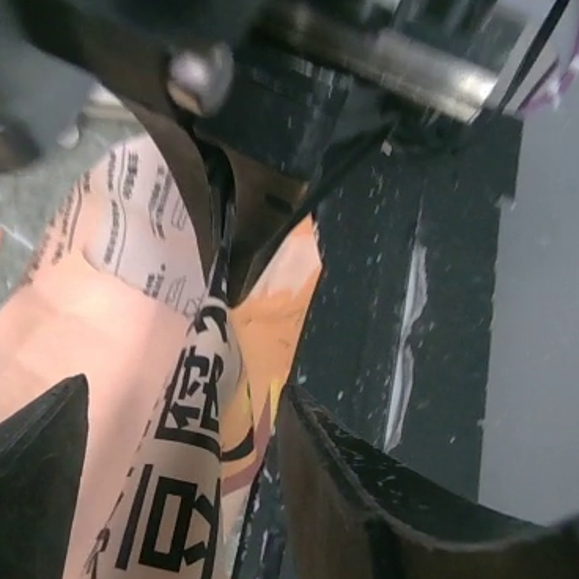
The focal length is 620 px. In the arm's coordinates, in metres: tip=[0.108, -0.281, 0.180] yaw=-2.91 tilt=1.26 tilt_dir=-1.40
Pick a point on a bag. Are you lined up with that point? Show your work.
Bag: pixel (186, 373)
Where the gripper would land, going straight down: (178, 405)
Gap right in the image ≈ 0.002 m
Gap up in the image ≈ 0.009 m
Image right, in the arm's axes = (cos(yaw), sin(yaw)) = (cos(-2.91), sin(-2.91)) = (-0.973, -0.230)
Image up, in the arm's axes = (-sin(yaw), cos(yaw)) = (0.230, -0.973)
Move = gap right × image right + gap up × image up = 0.002 × (-0.973, -0.230) + 0.009 × (0.230, -0.973) = (0.000, -0.009) m
New position = tip + move = (0.108, -0.281) + (0.000, -0.009) = (0.108, -0.290) m
Distance to move = √(0.000² + (-0.009)²) = 0.009 m
Lined up (within 0.02 m)? 0.009 < 0.02, so yes
